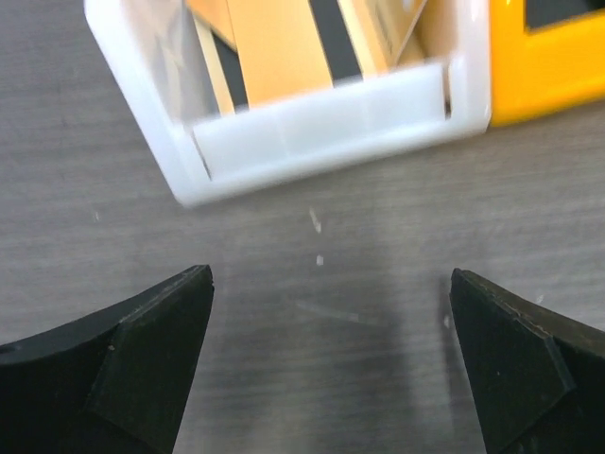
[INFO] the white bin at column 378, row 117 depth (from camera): 14.6 centimeters
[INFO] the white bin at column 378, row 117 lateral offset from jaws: Right 1.8 centimeters
